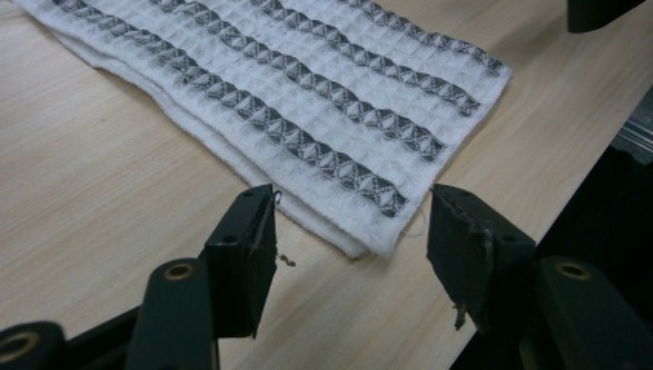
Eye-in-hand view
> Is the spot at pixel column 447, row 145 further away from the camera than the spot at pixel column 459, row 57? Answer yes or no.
no
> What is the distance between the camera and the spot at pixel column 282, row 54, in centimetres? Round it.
Roughly 19 centimeters.
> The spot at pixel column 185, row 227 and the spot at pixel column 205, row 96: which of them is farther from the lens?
That would be the spot at pixel column 205, row 96.
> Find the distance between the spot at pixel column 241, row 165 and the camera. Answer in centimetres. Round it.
Roughly 15 centimeters from the viewpoint.
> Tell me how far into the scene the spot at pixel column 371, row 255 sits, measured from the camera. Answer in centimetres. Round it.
The camera is 13 centimeters from the spot at pixel column 371, row 255.
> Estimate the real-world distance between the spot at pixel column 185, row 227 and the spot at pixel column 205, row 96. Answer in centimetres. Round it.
About 7 centimeters apart.
